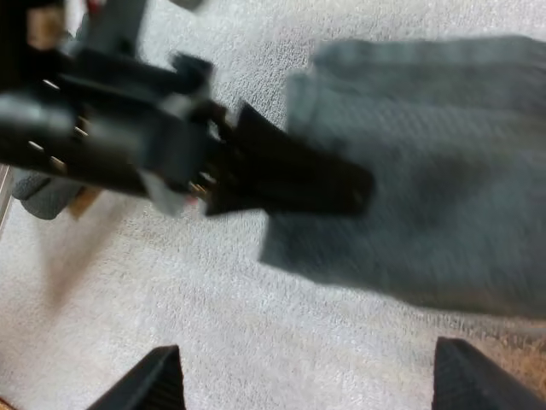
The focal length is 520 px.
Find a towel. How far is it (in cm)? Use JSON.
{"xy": [426, 196], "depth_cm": 31.3}
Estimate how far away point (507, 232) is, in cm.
28.6
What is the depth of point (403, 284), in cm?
31.4
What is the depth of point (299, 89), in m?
0.381
